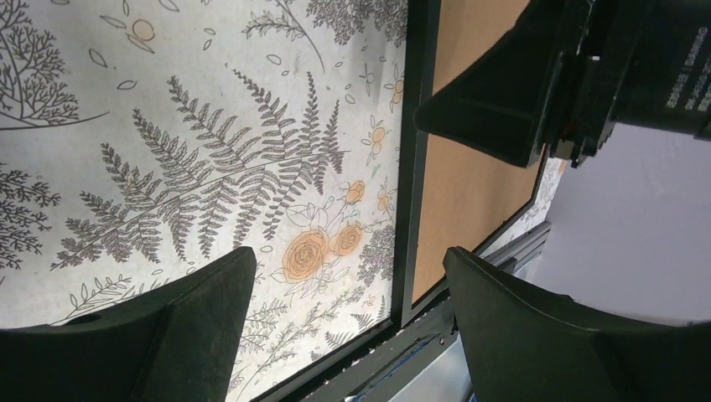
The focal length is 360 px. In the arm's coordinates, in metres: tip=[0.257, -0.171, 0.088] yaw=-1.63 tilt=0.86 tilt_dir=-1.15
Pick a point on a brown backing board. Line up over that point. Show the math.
Brown backing board: at (477, 188)
Going straight down, the gripper lands at: (250, 189)
Offset right in the image ≈ 0.267 m
Offset up in the image ≈ -0.091 m
Image right, in the arm's axes = (cos(yaw), sin(yaw)) = (cos(-1.63), sin(-1.63)) = (-0.059, -0.998)
Image up, in the arm's axes = (-sin(yaw), cos(yaw)) = (0.998, -0.059)
Move = offset right × image right + offset up × image up = 0.267 × (-0.059, -0.998) + (-0.091) × (0.998, -0.059) = (-0.107, -0.261) m
Target = tip + move = (0.257, -0.171) + (-0.107, -0.261) = (0.150, -0.432) m
Distance to move = √((-0.107)² + (-0.261)²) = 0.282 m
Lined up before moving (within 0.02 m)? 0.282 ≥ 0.02, so no
